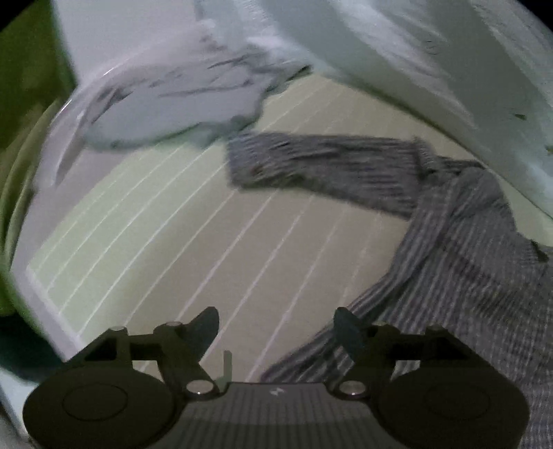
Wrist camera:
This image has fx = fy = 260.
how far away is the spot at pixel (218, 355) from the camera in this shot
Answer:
0.196 m
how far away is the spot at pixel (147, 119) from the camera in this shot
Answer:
0.309 m
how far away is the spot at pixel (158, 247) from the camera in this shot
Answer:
0.239 m
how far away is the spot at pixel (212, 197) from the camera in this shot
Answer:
0.274 m
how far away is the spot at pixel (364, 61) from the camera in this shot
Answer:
0.401 m
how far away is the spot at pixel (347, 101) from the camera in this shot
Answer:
0.418 m
